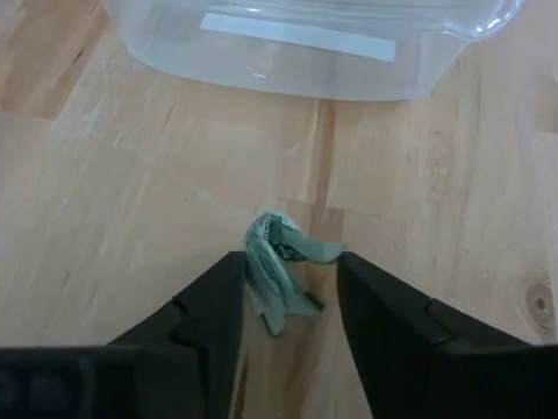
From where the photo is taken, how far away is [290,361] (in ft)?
0.349

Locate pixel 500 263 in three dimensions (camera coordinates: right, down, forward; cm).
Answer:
(7.0, 1.7, 12.2)

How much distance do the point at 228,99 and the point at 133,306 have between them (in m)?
0.082

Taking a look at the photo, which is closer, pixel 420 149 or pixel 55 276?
pixel 55 276

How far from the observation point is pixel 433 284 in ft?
0.388

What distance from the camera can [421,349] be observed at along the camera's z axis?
63mm

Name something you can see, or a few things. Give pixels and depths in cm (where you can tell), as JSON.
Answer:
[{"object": "crumpled pale green paper packet", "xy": [277, 262], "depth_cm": 10.6}, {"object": "squarish clear plastic bin", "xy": [312, 47]}]

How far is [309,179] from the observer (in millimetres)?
132

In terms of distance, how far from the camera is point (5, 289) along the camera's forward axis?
4.33 inches

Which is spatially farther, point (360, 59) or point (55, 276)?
point (360, 59)

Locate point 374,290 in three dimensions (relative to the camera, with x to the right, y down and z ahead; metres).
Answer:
(0.020, 0.017, 0.081)

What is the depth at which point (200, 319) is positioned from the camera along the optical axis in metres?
0.067

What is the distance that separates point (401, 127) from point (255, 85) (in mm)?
58

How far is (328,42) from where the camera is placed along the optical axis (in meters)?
0.157

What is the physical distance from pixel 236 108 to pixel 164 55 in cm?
4.0

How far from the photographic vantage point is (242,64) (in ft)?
0.492
